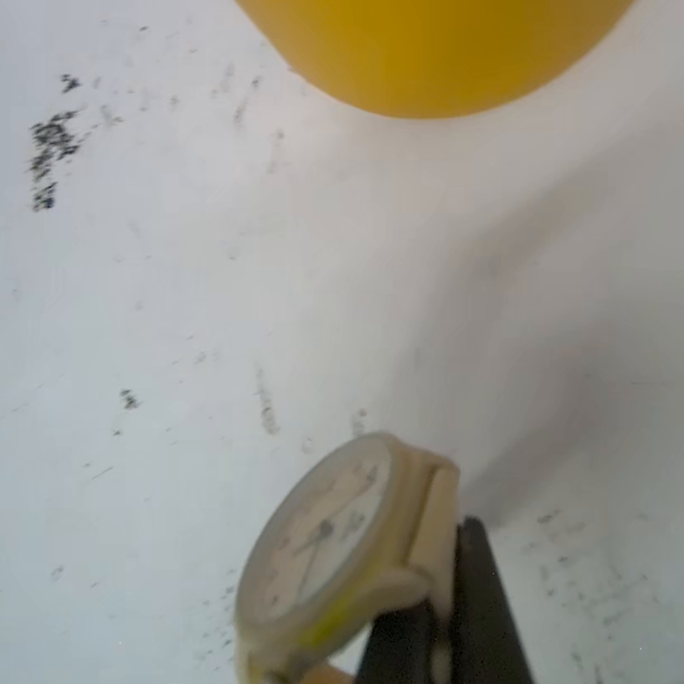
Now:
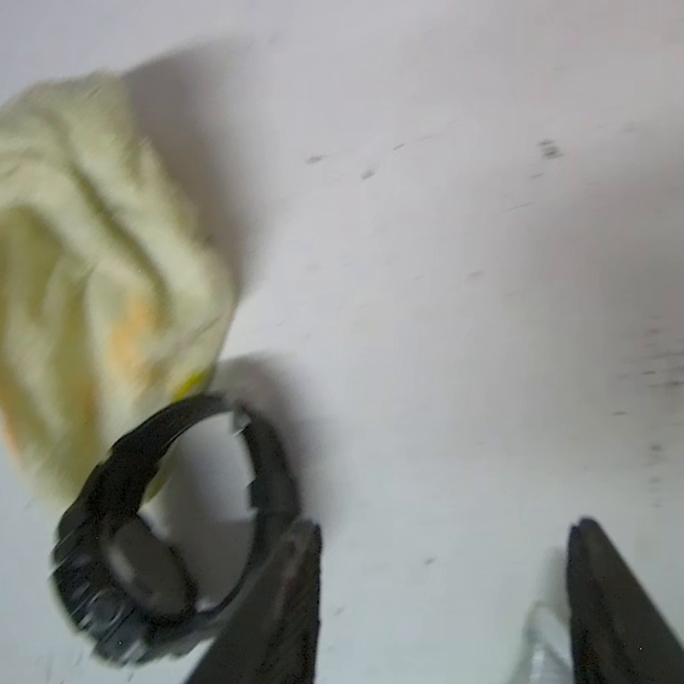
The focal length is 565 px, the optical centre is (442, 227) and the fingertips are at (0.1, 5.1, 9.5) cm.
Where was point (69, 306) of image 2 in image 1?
out of view
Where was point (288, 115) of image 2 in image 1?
out of view
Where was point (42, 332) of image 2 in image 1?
out of view
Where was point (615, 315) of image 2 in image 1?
[193, 579]
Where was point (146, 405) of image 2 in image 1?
out of view
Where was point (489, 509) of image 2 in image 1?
out of view
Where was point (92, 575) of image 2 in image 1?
out of view
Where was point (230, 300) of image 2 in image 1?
out of view
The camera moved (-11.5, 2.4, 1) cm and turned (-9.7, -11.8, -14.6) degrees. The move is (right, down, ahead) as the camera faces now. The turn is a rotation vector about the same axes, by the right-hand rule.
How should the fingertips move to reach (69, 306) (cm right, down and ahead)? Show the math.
In image 1: out of view, so can't triangulate
Estimated depth ~ 22.4 cm
Right of the camera ~ -14.9 cm
Down from the camera ~ 2.9 cm
Offset = (right, down, depth) - fingertips = (-14.9, 2.9, 22.4) - (0.1, 5.1, 9.5) = (-15.0, -2.2, 12.9) cm
Is that point where the fingertips would close? no
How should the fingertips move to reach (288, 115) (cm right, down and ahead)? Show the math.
In image 1: out of view, so can't triangulate
Estimated depth ~ 26.4 cm
Right of the camera ~ -7.2 cm
Down from the camera ~ -4.9 cm
Offset = (right, down, depth) - fingertips = (-7.2, -4.9, 26.4) - (0.1, 5.1, 9.5) = (-7.3, -10.0, 16.9) cm
Is that point where the fingertips would close? no
